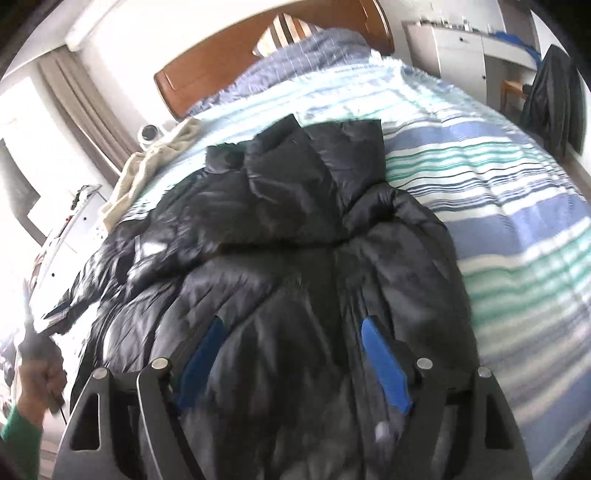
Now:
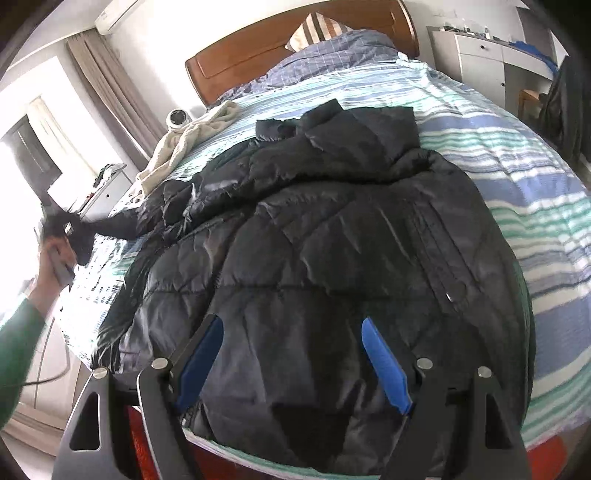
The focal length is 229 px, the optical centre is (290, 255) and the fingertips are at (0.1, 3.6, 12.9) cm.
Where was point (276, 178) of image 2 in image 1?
[199, 249]
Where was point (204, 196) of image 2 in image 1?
[140, 260]
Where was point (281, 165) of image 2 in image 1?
[208, 227]
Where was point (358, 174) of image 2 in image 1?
[294, 240]
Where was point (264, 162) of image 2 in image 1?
[193, 220]
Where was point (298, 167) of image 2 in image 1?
[228, 228]
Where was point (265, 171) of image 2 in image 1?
[189, 237]
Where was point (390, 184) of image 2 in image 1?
[338, 247]
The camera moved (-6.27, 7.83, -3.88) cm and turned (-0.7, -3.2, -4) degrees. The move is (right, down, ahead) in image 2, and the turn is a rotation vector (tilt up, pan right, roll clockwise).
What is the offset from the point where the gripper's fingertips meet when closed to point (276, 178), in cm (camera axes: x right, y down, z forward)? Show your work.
Match in image 1: (199, 249)
Lens distortion: small
Without the rotation = (199, 249) rotated by (0.7, 3.2, 4) degrees = (214, 241)
Parallax in y = 241 - 178 = 63 px
Pixels from centre = 241 - 255 = -14 px
Depth = (focal length * move down - pixels from centre * move ahead) / parallax = (229 * 7.83 - (-14) * (-3.88)) / 63 = (1793.07 - 54.32) / 63 = 1738.75 / 63 = 27.6 cm
Right of the camera: about -1.8 cm
Down from the camera: about -9.7 cm
From the fingertips = (right, down, depth) - fingertips = (-1.8, -9.7, 27.6) - (0.1, 3.6, 12.9) = (-1.9, -13.3, 14.7) cm
Between the fingers? no
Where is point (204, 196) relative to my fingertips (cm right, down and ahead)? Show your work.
Match in image 1: (140, 260)
Lens distortion: too large to triangulate
Depth: about 30.6 cm
Right of the camera: about -12.4 cm
Down from the camera: about -8.5 cm
From the fingertips = (right, down, depth) - fingertips = (-12.4, -8.5, 30.6) - (0.1, 3.6, 12.9) = (-12.5, -12.1, 17.7) cm
Between the fingers? no
